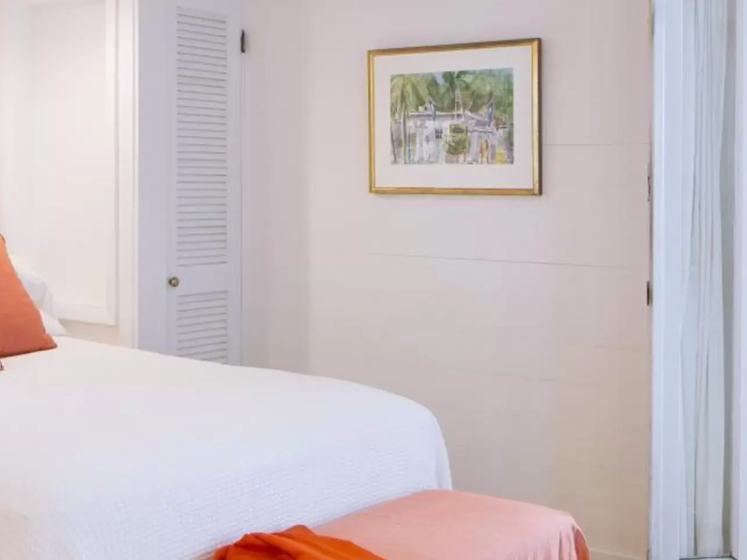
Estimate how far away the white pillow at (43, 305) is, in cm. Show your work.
Opposite edges: (15, 262), (54, 338)
Actual size ≈ 30.8 cm
Apparent size = √((54 - 15)² + (338 - 262)²) = 85 px
Focal length ≈ 1270 px
Distance = focal length × actual size / apparent size = 1270 × 30.8 / 85 = 460.2 cm
